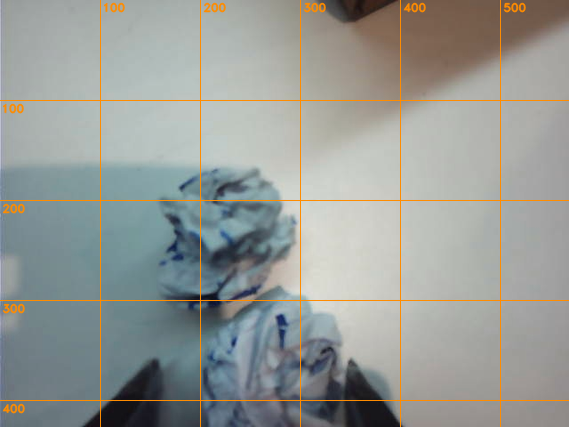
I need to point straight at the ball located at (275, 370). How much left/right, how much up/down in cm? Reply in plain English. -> Correction is 0.5 centimetres right and 0.4 centimetres up.
